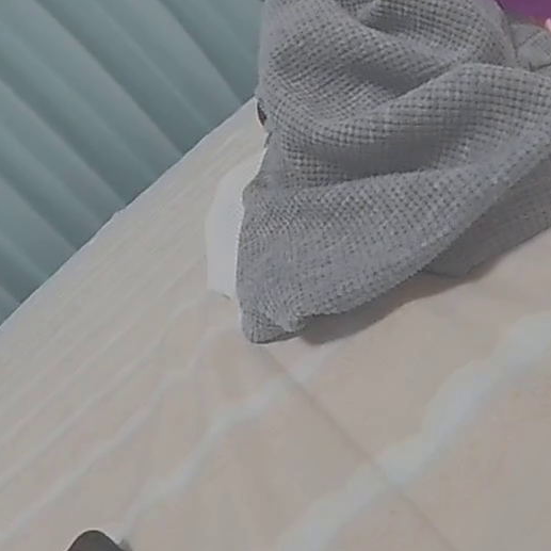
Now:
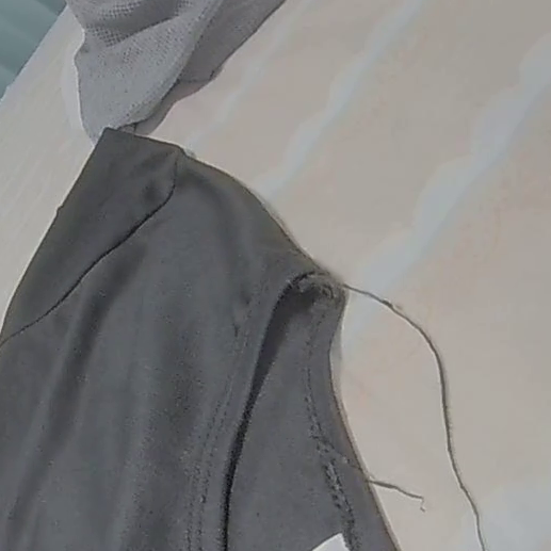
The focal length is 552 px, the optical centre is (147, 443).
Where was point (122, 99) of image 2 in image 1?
[317, 273]
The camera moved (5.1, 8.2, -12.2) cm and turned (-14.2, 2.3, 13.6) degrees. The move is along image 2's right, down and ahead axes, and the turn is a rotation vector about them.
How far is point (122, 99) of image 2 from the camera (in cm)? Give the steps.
Same point in image 1: (317, 273)
Lens distortion: too large to triangulate
Depth ≈ 30.1 cm
